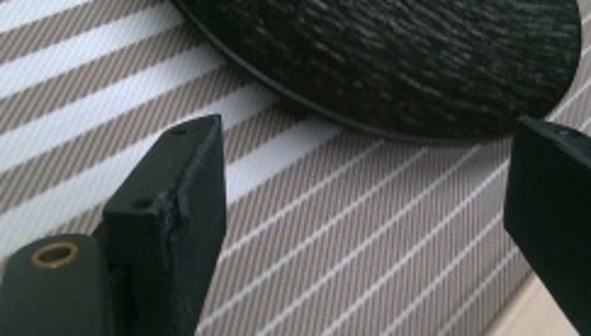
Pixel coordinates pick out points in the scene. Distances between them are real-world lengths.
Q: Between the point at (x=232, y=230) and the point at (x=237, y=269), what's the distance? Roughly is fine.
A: 13 mm
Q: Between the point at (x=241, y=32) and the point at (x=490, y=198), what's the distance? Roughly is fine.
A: 116 mm
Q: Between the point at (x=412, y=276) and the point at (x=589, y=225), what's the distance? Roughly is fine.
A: 108 mm
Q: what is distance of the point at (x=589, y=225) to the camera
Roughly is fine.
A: 78 mm
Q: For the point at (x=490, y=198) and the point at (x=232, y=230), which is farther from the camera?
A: The point at (x=490, y=198)
